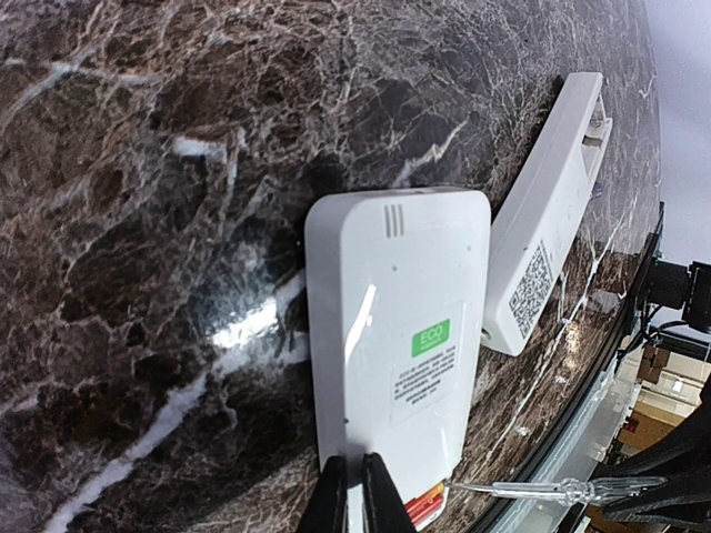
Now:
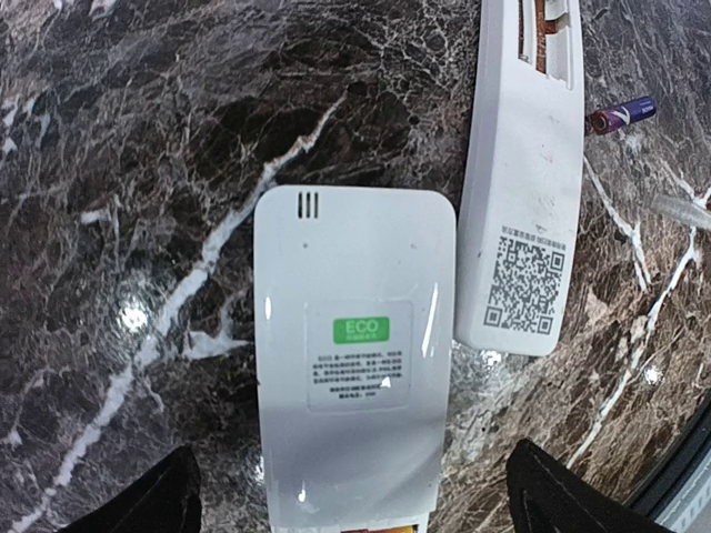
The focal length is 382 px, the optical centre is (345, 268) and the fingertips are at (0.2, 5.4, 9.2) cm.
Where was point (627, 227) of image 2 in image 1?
[562, 274]
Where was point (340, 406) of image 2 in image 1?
[412, 411]
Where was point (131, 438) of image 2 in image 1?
[180, 468]
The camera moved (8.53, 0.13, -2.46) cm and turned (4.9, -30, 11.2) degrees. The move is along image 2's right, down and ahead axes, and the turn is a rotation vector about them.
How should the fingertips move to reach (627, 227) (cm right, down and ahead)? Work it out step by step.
Same point in image 1: (562, 274)
Lens distortion: significant, but it mostly cancels in the depth
Corrected for the turn = (562, 274) rotated by (-4.9, 30, -11.2) degrees = (992, 222)
Shift in x = 992 - 627 = 365 px
Pixels from centre = 992 - 345 = 647 px
Depth = (focal length × move right - pixels from centre × move ahead) / shift = (382 × 8.53 - 647 × (-2.46)) / 365 = (3258.46 - (-1591.62)) / 365 = 4850.08 / 365 = 13.3 cm
Right of the camera ≈ 12.1 cm
Down from the camera ≈ -1.8 cm
Offset = (right, down, depth) - fingertips = (12.1, -1.8, 13.3) - (0.2, 5.4, 9.2) = (11.9, -7.2, 4.1) cm
If I closed now, would that point be between the fingertips? no
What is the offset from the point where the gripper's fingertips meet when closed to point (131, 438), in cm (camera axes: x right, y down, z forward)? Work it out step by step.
Same point in image 1: (180, 468)
Lens distortion: too large to triangulate
Estimated depth ≈ 10.6 cm
Right of the camera ≈ -7.2 cm
Down from the camera ≈ 5.7 cm
Offset = (right, down, depth) - fingertips = (-7.2, 5.7, 10.6) - (0.2, 5.4, 9.2) = (-7.4, 0.3, 1.4) cm
If I closed now, would that point be between the fingertips? no
